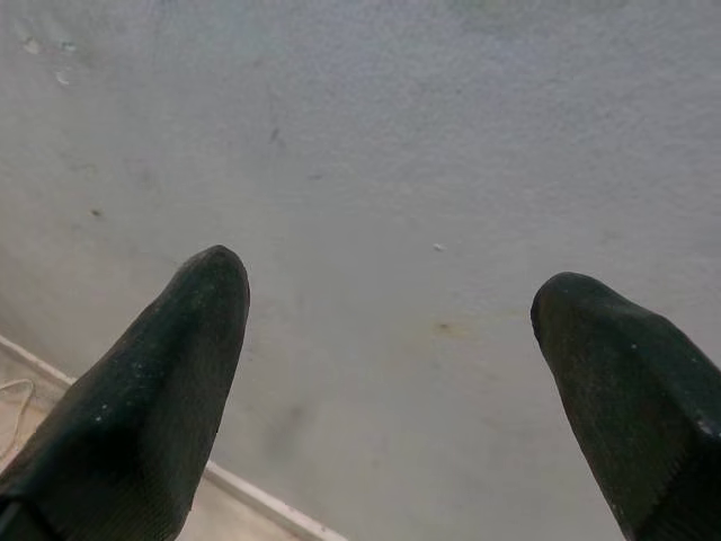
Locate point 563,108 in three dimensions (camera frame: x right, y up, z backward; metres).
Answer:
(0.077, 0.059, -0.170)

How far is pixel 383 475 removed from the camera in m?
0.445

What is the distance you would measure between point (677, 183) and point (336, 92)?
0.143 metres

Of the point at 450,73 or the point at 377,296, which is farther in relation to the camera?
the point at 377,296

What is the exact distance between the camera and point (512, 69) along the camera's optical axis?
17.0 cm

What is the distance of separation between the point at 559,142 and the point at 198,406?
0.164 metres

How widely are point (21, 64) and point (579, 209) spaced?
369 millimetres

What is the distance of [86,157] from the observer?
0.352 metres

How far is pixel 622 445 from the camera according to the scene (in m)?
0.070

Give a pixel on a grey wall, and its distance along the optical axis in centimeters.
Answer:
(383, 136), 21.2 centimeters

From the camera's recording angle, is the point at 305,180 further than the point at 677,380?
Yes

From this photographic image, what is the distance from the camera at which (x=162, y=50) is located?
24.5 cm

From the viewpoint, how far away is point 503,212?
0.676 feet

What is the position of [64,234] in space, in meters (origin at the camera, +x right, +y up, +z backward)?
(-0.306, 0.032, -0.473)

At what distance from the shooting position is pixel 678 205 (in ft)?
0.559

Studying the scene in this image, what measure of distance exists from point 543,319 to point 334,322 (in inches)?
9.13

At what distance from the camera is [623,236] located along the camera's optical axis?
0.614ft

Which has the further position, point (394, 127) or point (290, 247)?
point (290, 247)
